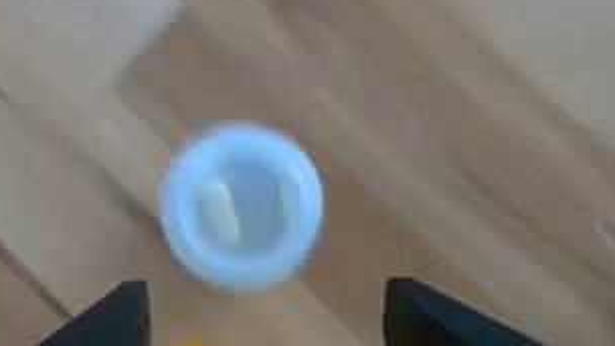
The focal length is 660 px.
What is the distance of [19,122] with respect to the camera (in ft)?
0.608

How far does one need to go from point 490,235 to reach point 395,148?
0.035m

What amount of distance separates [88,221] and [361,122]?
0.275 ft

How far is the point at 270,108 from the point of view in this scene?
0.187 meters

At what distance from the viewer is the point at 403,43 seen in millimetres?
188

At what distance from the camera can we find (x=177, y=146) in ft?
0.612

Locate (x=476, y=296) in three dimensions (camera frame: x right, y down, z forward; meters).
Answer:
(0.046, 0.034, 0.189)

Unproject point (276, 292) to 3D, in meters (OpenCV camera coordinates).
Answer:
(-0.009, 0.034, 0.188)

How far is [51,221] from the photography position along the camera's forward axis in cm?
18.6

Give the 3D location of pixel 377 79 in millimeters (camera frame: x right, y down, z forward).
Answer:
(19, -26, 188)

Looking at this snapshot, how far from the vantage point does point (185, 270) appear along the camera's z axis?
187 mm

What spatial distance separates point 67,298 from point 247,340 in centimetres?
5.5

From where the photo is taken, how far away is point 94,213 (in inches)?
7.32

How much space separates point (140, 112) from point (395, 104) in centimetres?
7.2

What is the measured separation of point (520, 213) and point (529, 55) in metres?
0.043

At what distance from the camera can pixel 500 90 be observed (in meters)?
0.189

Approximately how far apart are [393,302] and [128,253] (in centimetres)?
10.4

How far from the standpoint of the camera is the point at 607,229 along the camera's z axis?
0.623ft
